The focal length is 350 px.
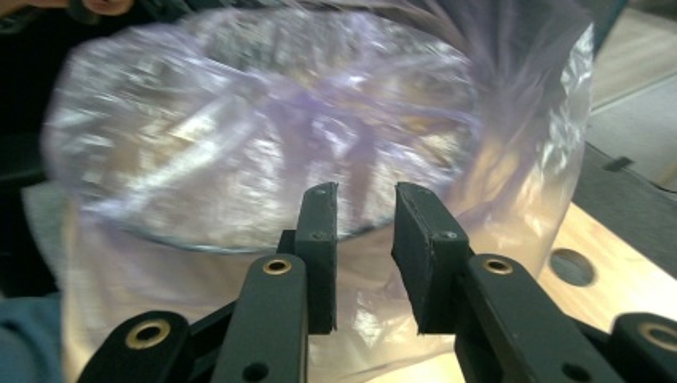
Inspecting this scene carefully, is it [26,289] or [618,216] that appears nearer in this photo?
[26,289]

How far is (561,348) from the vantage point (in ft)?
0.15

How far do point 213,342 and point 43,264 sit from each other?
0.61 meters

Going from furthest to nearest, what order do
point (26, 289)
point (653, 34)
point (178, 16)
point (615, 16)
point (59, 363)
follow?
point (653, 34) > point (615, 16) > point (26, 289) > point (59, 363) > point (178, 16)

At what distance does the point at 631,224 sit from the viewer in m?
1.24

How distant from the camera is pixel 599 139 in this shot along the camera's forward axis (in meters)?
1.54

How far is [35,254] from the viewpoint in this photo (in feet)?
1.61

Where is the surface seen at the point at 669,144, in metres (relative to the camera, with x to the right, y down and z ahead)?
(1.455, -0.205, 1.511)

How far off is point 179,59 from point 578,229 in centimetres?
47.1

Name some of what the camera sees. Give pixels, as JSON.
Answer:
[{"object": "bag", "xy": [241, 120]}]

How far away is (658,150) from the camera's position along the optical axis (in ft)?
4.87

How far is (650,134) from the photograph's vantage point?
1.56m

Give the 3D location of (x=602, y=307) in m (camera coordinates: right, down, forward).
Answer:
(0.277, 0.122, 0.360)

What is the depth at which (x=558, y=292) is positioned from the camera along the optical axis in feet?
1.22

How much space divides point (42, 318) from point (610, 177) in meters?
1.75

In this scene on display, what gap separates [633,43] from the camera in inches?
84.33

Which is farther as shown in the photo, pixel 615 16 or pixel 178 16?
pixel 615 16

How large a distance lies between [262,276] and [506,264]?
1.90 inches
